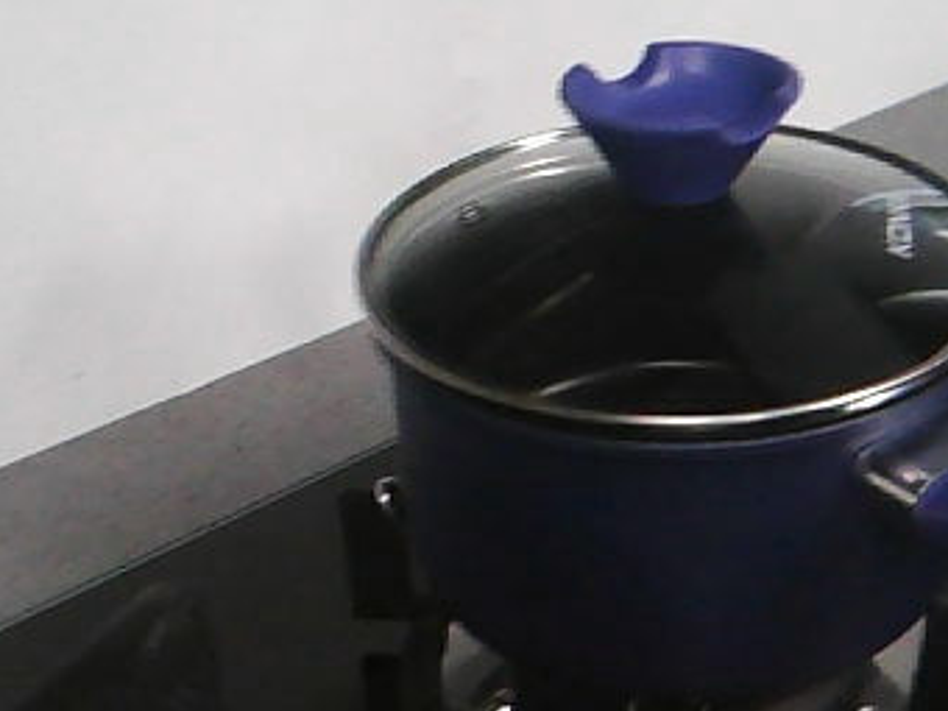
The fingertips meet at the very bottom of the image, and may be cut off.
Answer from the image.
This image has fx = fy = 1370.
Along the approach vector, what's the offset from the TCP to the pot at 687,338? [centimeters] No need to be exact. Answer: 19 centimeters
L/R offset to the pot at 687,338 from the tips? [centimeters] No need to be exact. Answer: Right 3 centimeters
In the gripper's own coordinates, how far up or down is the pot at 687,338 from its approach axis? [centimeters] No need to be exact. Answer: Down 5 centimeters
